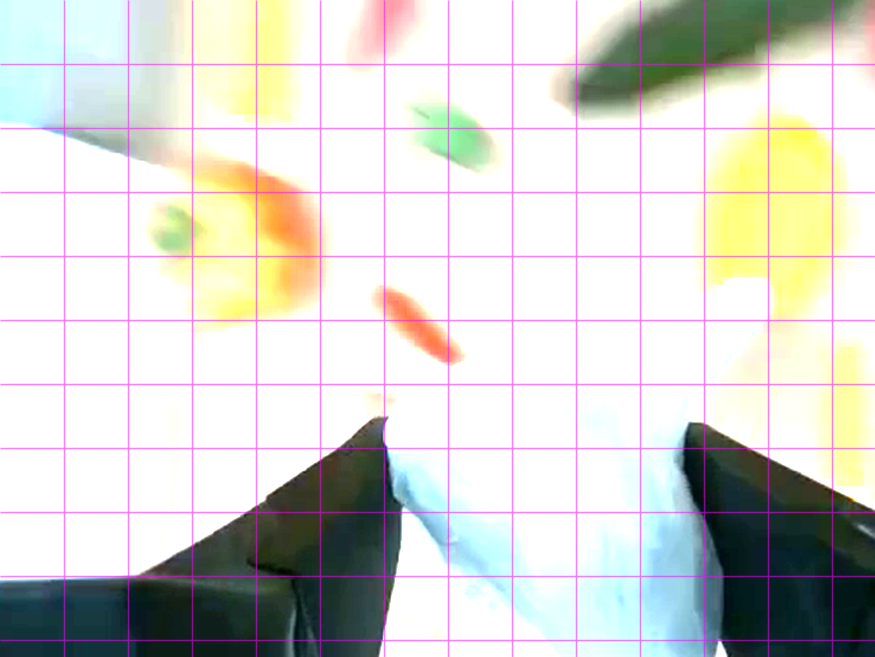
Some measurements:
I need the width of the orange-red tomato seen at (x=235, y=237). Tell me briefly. Maybe 0.078 m.
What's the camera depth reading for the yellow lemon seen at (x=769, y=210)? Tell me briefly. Roughly 0.228 m from the viewpoint.
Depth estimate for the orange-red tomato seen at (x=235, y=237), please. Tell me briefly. I'd say 0.282 m.
